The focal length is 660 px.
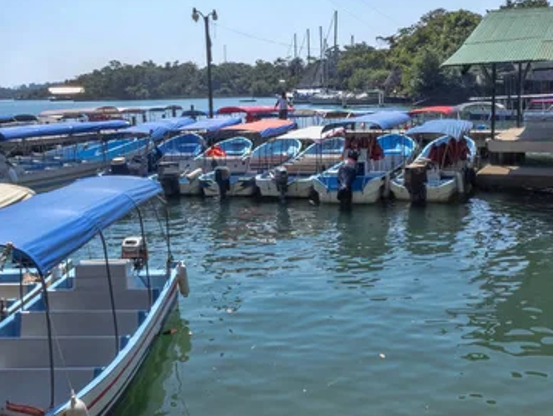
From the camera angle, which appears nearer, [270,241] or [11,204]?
[11,204]

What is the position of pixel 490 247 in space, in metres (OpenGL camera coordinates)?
(5.22, -0.96, -15.77)

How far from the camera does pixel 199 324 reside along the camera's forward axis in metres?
11.7

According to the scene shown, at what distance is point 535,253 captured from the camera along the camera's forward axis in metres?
15.0

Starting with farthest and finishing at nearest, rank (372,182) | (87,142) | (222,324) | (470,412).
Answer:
(87,142), (372,182), (222,324), (470,412)

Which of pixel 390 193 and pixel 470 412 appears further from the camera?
pixel 390 193

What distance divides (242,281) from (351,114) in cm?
2663

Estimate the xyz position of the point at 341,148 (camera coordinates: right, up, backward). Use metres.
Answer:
(2.72, 2.48, -27.35)

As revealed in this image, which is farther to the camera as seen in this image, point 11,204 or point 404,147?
point 404,147

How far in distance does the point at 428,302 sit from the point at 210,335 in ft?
13.4

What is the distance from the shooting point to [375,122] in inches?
935

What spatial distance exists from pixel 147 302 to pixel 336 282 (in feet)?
14.4

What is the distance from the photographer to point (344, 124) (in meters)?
23.9

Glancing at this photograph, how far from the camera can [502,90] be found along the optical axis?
71689 millimetres

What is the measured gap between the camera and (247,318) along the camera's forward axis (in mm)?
11781

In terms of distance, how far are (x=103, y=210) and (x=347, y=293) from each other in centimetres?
584

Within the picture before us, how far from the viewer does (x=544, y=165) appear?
2602 centimetres

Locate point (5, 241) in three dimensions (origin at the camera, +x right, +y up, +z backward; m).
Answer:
(-2.66, -0.32, -6.70)

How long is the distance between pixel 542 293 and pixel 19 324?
917cm

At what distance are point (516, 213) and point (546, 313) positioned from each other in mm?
8576

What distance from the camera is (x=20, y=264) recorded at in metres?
7.97

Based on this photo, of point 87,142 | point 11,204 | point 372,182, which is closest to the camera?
point 11,204

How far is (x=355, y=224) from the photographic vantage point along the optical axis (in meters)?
19.3
